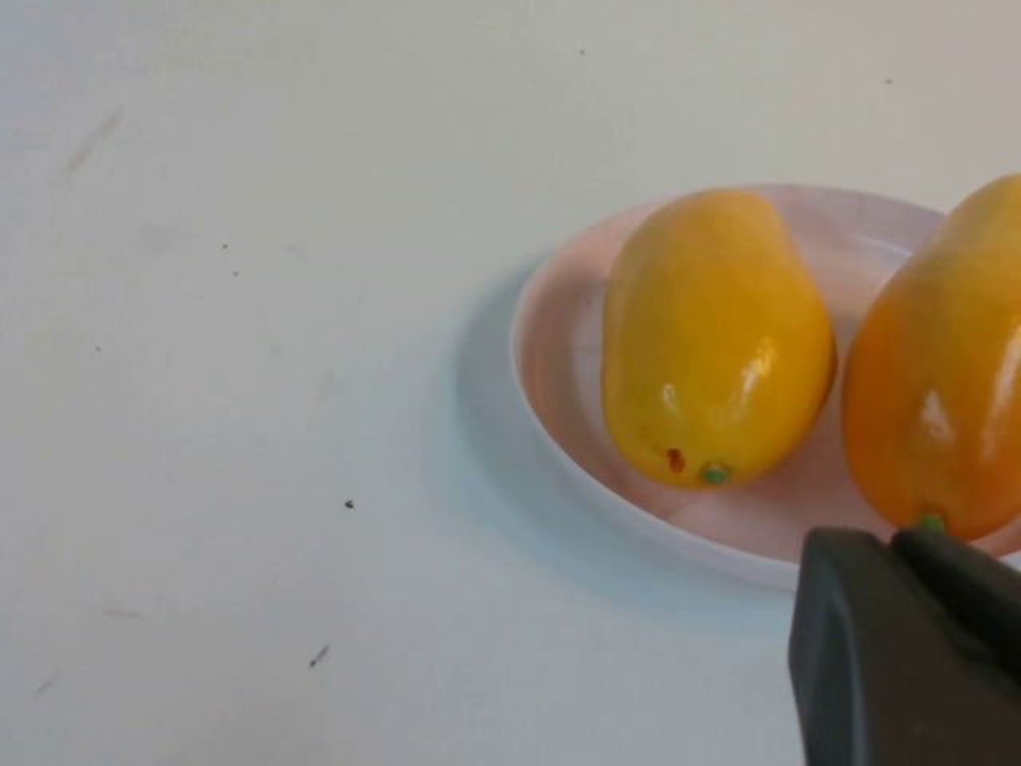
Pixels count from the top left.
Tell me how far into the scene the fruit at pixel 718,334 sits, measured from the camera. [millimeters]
245 millimetres
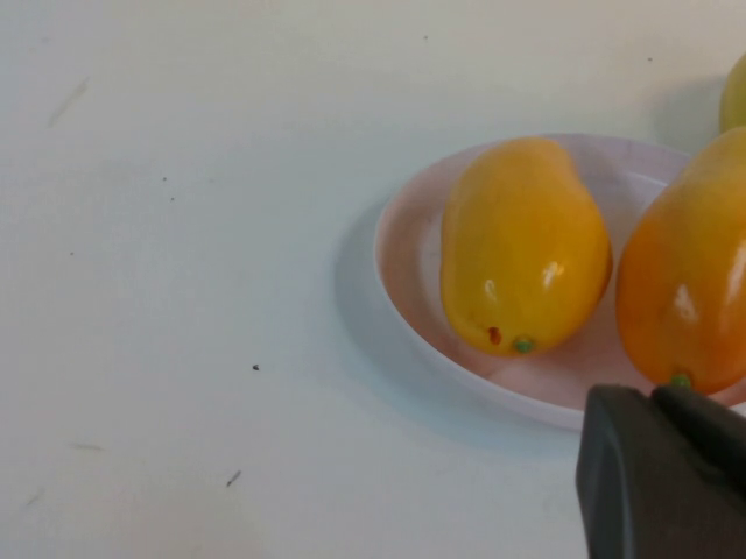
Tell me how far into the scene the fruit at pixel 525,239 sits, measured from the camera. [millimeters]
246 millimetres
